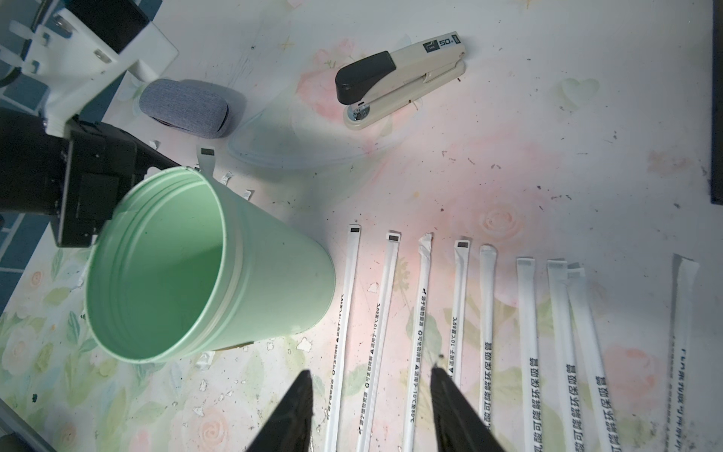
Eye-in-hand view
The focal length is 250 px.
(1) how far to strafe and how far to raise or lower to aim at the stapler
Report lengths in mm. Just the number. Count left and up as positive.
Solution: -17, 103
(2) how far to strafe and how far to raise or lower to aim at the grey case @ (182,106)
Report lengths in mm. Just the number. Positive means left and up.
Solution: 265, 80
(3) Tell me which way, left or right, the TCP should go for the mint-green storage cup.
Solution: left
